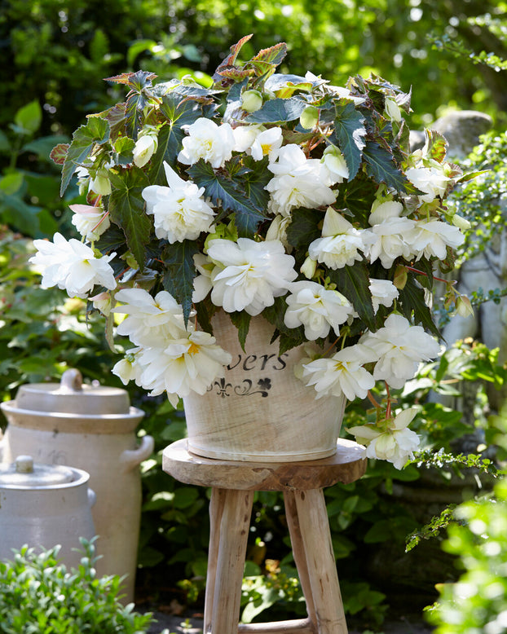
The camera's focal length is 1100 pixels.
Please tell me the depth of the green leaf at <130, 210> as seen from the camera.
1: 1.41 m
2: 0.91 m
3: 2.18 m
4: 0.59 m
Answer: 1
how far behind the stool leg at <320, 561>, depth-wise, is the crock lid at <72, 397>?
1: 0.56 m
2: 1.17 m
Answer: 1
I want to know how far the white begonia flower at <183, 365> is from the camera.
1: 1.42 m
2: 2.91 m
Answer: 1
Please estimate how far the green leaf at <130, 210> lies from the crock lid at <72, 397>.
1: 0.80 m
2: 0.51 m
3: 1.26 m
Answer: 1
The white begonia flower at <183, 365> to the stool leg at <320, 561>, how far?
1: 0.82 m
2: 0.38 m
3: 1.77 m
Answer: 2
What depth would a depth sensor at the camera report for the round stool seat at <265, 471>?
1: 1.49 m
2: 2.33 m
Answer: 1
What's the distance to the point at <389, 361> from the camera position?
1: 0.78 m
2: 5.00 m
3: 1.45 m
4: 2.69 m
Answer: 3
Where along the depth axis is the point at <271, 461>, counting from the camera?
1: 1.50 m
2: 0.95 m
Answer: 1
